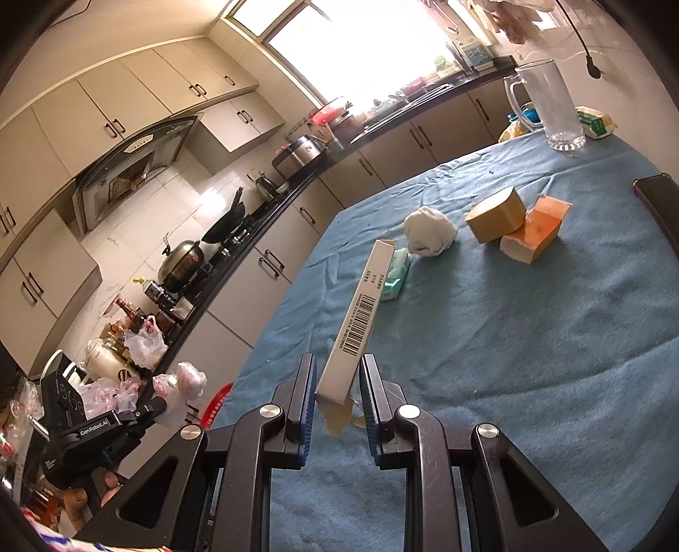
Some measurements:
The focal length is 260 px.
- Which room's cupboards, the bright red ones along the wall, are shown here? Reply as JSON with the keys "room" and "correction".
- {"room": "kitchen", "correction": "The cupboards are cream or beige, not bright red."}
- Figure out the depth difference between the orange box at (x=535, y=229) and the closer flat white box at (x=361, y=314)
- About 60mm
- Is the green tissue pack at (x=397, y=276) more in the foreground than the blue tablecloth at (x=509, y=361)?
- No
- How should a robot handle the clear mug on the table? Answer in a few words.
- Gently, gripping it by the handle
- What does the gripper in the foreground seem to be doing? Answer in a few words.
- Picking up a slim box
